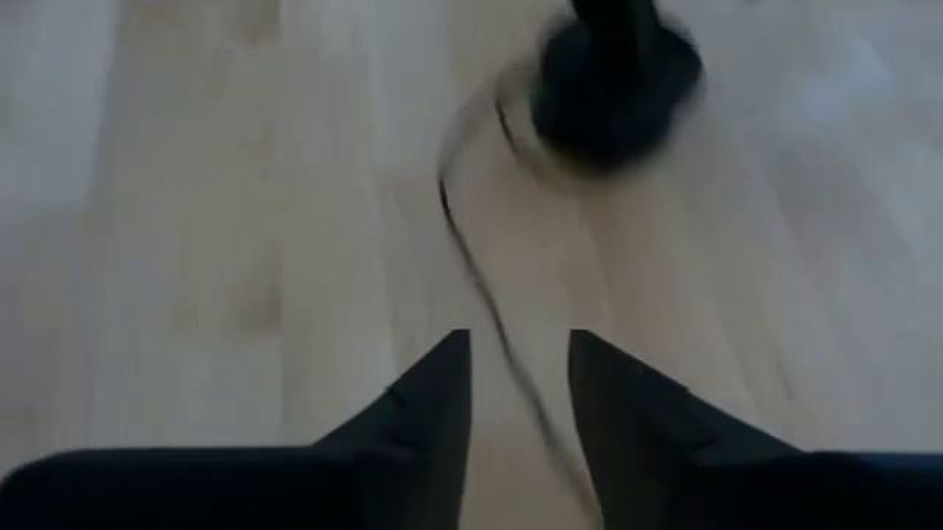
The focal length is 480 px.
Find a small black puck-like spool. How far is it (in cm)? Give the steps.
Position in the image: (621, 64)
Endpoints: (548, 42), (672, 115)
Apparent span = sqrt((672 - 548)^2 + (115 - 42)^2) = 144 px
Actual span: about 6.3 cm
Distance from the camera = focal length * actual span / apparent span = 480 * 6.3 / 144 = 21.0 cm
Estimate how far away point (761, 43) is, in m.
0.24
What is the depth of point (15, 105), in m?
0.23
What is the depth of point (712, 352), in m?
0.18
